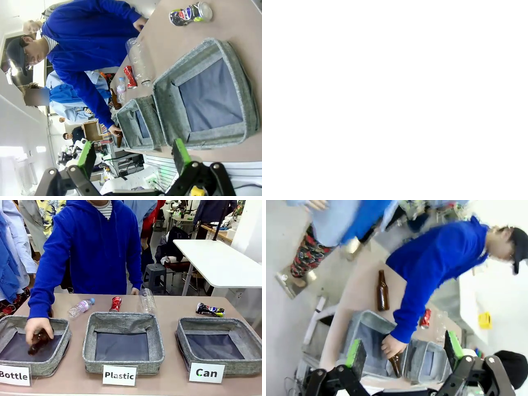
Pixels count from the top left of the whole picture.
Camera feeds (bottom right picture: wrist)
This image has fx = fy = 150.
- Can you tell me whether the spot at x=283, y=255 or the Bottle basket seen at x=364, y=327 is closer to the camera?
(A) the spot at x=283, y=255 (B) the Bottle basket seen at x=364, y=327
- (B) the Bottle basket seen at x=364, y=327
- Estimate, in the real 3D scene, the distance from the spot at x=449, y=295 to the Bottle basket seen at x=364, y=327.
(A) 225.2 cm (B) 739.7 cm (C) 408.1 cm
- (A) 225.2 cm
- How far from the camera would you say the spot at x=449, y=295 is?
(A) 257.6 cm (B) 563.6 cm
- (A) 257.6 cm
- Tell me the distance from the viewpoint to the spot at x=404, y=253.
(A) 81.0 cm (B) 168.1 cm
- (A) 81.0 cm
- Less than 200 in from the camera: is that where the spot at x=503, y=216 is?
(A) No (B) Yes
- (B) Yes
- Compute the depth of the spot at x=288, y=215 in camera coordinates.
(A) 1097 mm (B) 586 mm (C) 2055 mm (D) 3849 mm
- (A) 1097 mm
